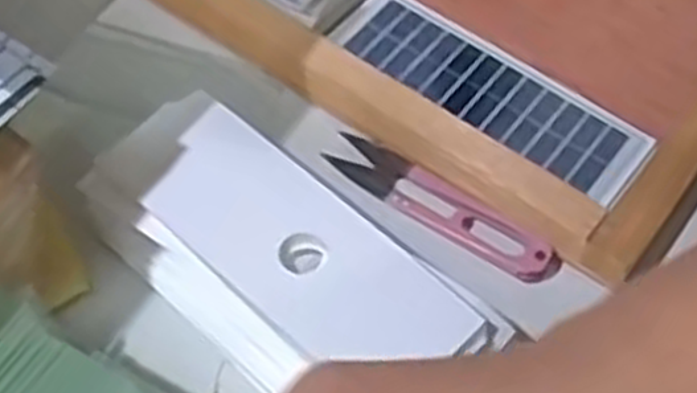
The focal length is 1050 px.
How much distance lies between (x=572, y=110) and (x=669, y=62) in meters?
0.06

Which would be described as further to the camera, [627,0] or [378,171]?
[627,0]

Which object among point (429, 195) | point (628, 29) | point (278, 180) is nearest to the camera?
point (278, 180)

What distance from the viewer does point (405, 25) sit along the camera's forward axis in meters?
0.48

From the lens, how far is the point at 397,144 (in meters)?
0.44

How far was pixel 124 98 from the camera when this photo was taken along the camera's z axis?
45.9cm

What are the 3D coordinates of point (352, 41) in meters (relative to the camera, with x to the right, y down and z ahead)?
(0.002, -0.070, 0.472)

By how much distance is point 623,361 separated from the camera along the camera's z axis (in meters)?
0.26

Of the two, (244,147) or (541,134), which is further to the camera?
(541,134)

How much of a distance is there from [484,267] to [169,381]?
132 millimetres

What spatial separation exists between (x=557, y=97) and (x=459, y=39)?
0.05 meters

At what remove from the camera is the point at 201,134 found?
39.4 centimetres

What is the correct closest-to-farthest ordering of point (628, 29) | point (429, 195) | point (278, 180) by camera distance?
1. point (278, 180)
2. point (429, 195)
3. point (628, 29)

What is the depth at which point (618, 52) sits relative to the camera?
0.48 meters

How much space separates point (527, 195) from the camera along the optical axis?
1.365ft

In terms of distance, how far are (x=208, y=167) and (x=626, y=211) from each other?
166 millimetres

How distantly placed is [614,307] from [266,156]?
0.505 ft

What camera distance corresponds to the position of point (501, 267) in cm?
41.7

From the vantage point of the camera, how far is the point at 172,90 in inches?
18.13

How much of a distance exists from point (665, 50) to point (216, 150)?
0.732 ft

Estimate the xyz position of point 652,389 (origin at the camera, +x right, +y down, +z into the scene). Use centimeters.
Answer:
(7.3, 4.6, 25.2)

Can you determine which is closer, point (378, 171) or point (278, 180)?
point (278, 180)

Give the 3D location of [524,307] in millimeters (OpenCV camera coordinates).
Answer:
(70, 44, 418)
